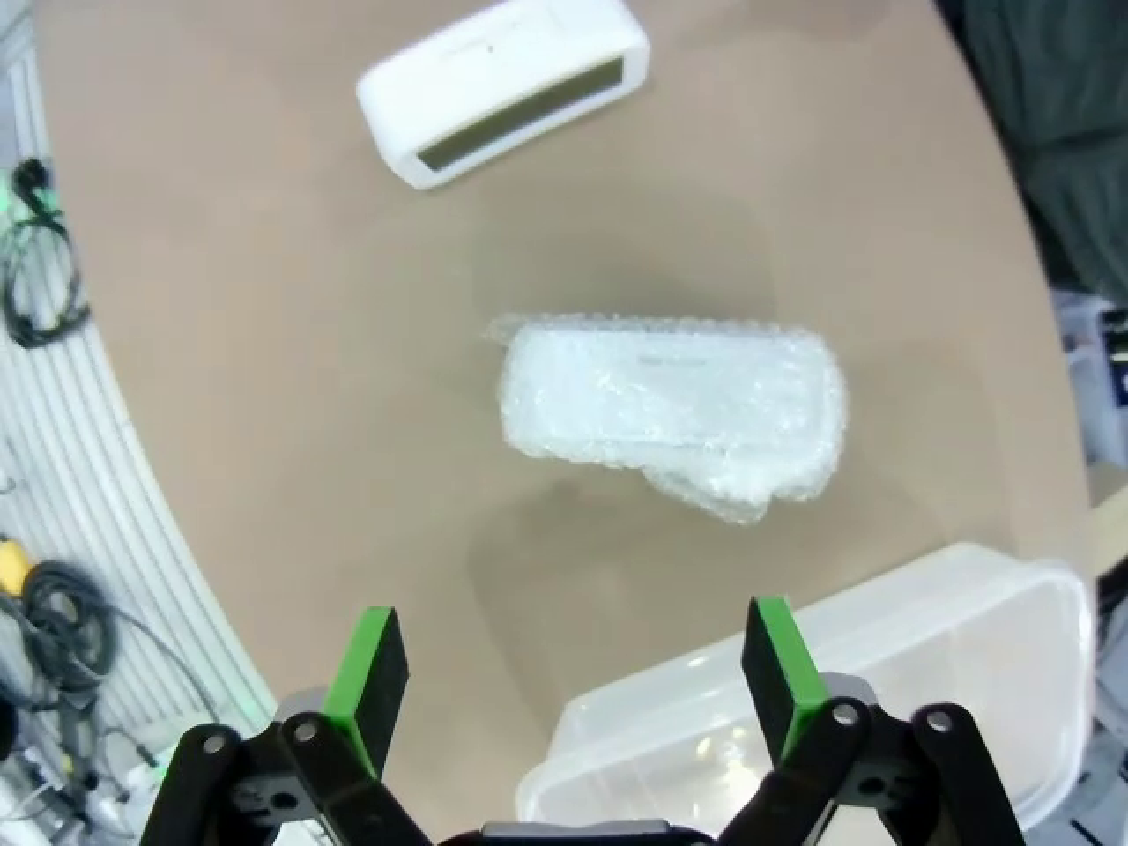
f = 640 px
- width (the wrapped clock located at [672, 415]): 3.1 inches.
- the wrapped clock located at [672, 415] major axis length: 6.1 inches.
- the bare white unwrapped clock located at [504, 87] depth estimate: 10.1 inches.
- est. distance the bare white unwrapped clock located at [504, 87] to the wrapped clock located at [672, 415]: 6.4 inches.
